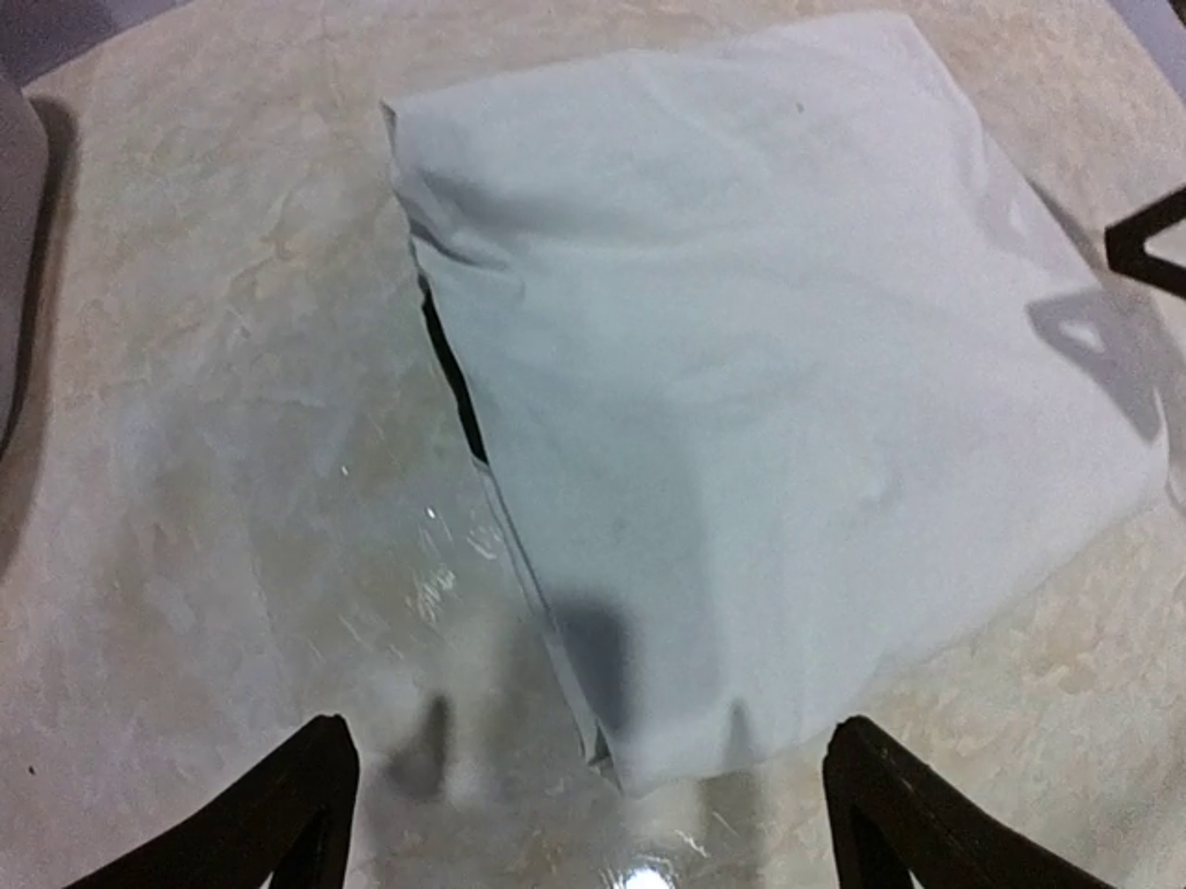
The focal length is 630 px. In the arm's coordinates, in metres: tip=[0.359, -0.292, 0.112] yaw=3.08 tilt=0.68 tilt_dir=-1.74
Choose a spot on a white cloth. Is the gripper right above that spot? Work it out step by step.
White cloth: at (812, 393)
Spot straight below the gripper: (560, 671)
Offset right in the image: about 0.080 m
Offset up in the image: about 0.090 m
Image right, in the arm's axes = (cos(yaw), sin(yaw)) = (cos(3.08), sin(3.08)) = (-0.998, 0.062)
Image up, in the arm's axes = (-sin(yaw), cos(yaw)) = (-0.062, -0.998)
Move = offset right * image right + offset up * image up = 0.080 * (-0.998, 0.062) + 0.090 * (-0.062, -0.998) = (-0.085, -0.085) m
Target = tip + move = (0.359, -0.292) + (-0.085, -0.085) = (0.274, -0.377) m
Distance to move = sqrt((-0.085)^2 + (-0.085)^2) = 0.120 m
Lined up (within 0.02 m)? 0.120 >= 0.02, so no
